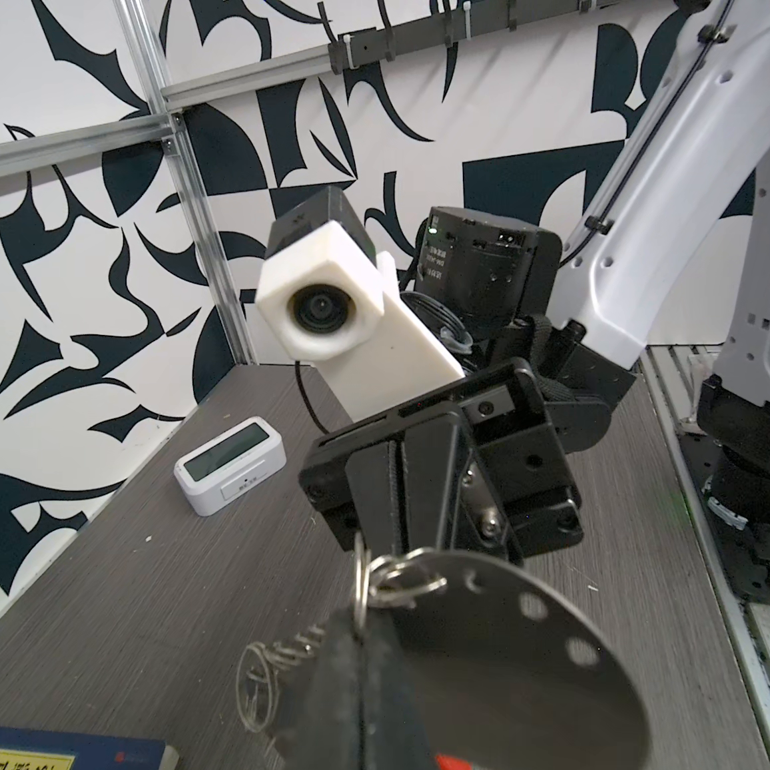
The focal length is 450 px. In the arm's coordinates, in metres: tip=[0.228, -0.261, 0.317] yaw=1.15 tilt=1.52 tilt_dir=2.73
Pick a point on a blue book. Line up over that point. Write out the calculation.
Blue book: at (35, 764)
Spot straight below the gripper: below the image
Error right in the image ≈ -0.315 m
Error up in the image ≈ 0.116 m
Image right, in the arm's axes = (cos(yaw), sin(yaw)) = (cos(1.15), sin(1.15)) = (0.408, 0.913)
Image up, in the arm's axes = (-sin(yaw), cos(yaw)) = (-0.913, 0.408)
Move = error right · image right + error up · image up = -0.315 · (0.408, 0.913) + 0.116 · (-0.913, 0.408) = (-0.234, -0.240) m
Target = tip + move = (0.228, -0.261) + (-0.234, -0.240) = (-0.006, -0.501) m
Length of the move = √((-0.234)² + (-0.240)²) = 0.335 m
Lined up to begin with (within 0.02 m)? 0.335 ≥ 0.02, so no
